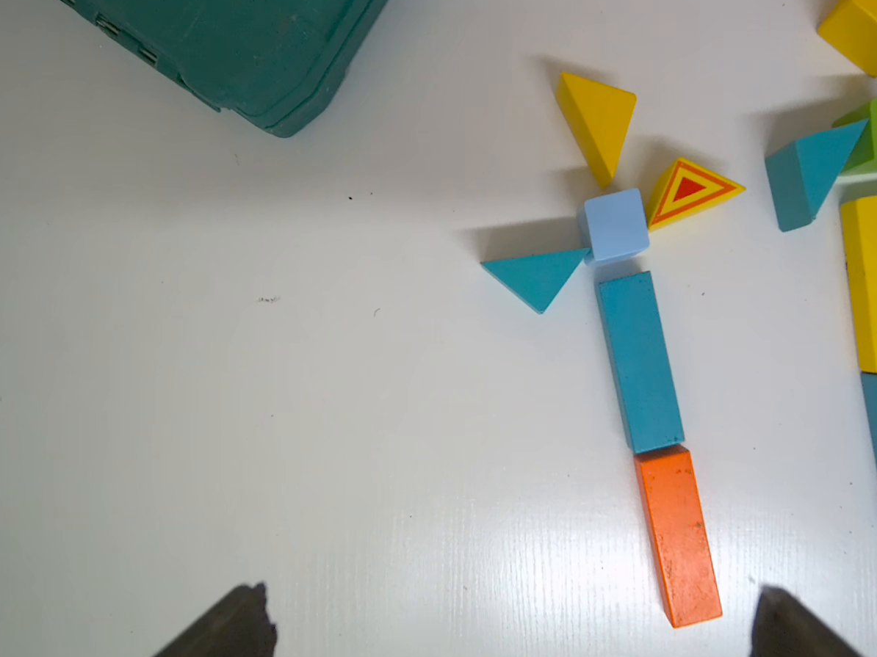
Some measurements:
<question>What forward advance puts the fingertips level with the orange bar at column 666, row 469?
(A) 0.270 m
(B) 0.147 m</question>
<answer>B</answer>
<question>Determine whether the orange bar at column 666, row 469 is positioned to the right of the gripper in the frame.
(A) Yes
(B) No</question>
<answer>A</answer>
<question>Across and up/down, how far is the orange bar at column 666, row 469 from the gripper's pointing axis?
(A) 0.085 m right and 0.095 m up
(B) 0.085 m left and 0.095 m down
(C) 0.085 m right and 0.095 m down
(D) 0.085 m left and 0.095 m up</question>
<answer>C</answer>
